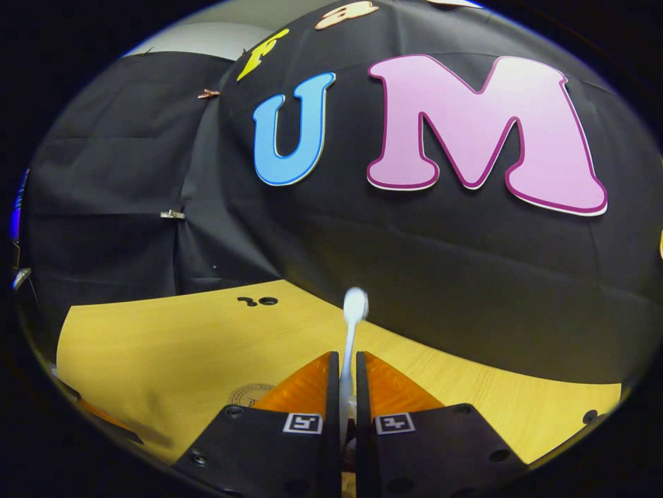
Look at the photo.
### What's the camera's distance to the spot at (218, 388)?
about 9.4 inches

### Can you measure the coaster at (248, 394) to the toothbrush at (353, 312)?
about 9.5 inches

### Find the distance between the toothbrush at (353, 312) and the camera.
about 5.9 inches

### Tell me the distance from the camera to the coaster at (248, 394).
about 9.4 inches

### Does the spot at (268, 403) appear closer to the camera than the spot at (294, 90) in this picture?
yes

### Depth estimate for the spot at (471, 163), please.
about 9.1 inches

### Find the distance between the spot at (503, 284) and the spot at (218, 388).
about 17.2 inches

